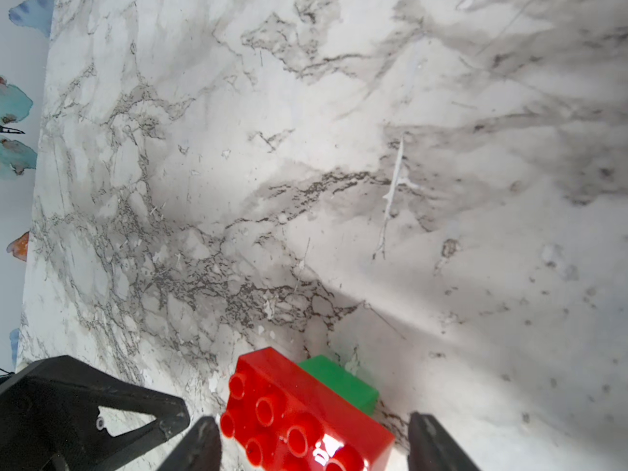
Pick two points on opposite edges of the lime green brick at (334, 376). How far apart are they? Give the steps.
True size: about 3.4 cm
Edge pixels: (307, 359), (375, 404)
Size in the image = sqrt((375 - 307)^2 + (404 - 359)^2) = 82 px
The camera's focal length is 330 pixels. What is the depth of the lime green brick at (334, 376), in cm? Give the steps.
Depth = focal length * true size / size in the image = 330 * 3.4 / 82 = 13.7 cm
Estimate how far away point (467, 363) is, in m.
0.117
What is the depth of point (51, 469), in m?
0.154
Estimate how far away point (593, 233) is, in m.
0.097
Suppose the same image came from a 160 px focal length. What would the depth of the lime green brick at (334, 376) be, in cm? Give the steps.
Depth = focal length * true size / size in the image = 160 * 3.4 / 82 = 6.6 cm
